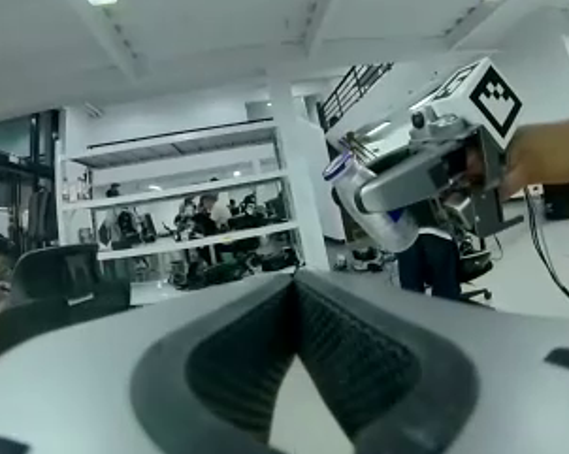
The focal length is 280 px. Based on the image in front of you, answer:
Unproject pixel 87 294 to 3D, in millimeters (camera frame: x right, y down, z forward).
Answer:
(-625, 254, 852)

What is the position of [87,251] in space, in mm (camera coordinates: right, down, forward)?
(-676, 122, 909)

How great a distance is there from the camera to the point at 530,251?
6.411ft

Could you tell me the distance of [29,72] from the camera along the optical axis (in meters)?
1.973

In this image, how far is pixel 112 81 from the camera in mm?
2339

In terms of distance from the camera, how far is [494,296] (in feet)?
5.727

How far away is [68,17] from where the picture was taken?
4.907ft

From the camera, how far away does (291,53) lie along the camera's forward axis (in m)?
2.499

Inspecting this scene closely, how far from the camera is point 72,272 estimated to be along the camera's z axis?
807 millimetres

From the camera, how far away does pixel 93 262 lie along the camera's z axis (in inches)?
36.37

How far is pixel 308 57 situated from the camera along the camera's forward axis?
251.5cm
